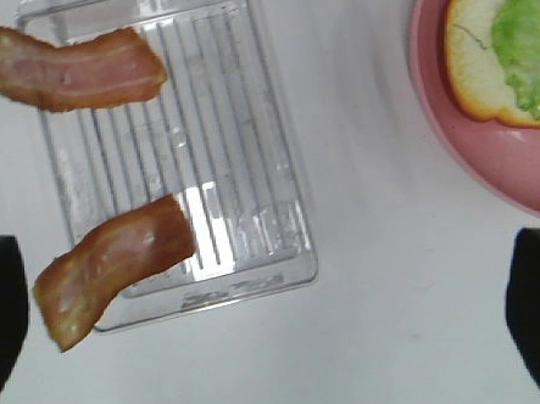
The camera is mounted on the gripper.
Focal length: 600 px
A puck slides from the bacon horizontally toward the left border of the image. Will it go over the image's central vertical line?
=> no
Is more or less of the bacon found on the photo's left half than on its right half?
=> more
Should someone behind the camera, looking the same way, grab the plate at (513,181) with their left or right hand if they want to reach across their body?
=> left
